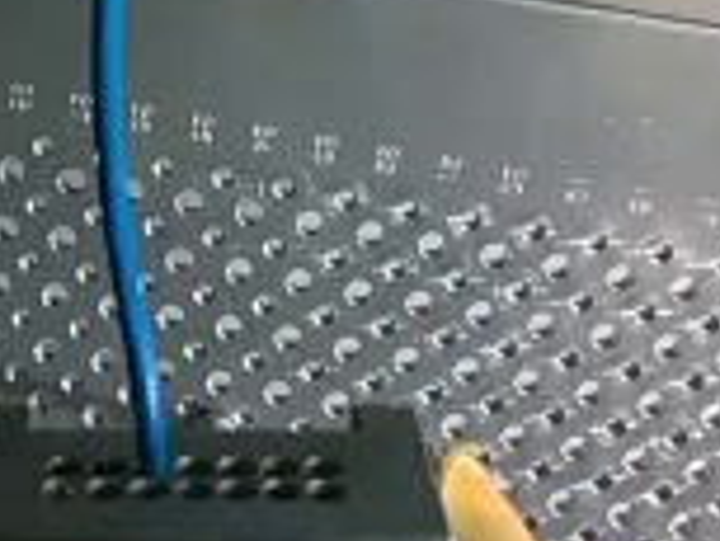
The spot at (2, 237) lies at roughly 18.2 in from the camera.
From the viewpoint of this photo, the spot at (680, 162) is 18.0 in away.
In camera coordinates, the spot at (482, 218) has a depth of 18.2 in.
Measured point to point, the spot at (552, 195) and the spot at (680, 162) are 1.5 in apart.
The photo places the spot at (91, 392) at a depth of 18.7 in.
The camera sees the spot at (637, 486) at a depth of 19.2 in.
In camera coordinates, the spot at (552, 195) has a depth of 18.1 in.
